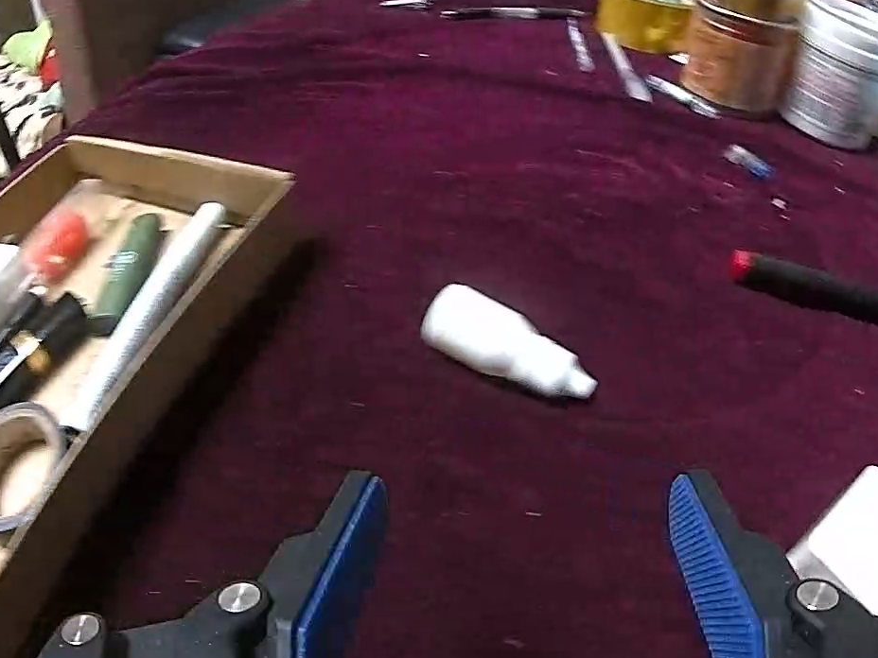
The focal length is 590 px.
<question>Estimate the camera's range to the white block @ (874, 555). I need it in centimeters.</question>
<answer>Somewhere near 15.9 cm.</answer>
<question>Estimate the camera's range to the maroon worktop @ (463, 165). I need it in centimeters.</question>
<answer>Somewhere near 33.4 cm.</answer>
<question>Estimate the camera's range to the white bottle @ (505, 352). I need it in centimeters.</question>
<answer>Somewhere near 22.0 cm.</answer>
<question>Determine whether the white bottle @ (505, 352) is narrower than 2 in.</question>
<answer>yes</answer>
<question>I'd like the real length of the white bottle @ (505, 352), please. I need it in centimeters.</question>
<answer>Roughly 7.2 cm at its longest.</answer>
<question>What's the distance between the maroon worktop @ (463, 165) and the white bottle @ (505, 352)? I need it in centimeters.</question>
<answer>roughly 15.8 cm</answer>
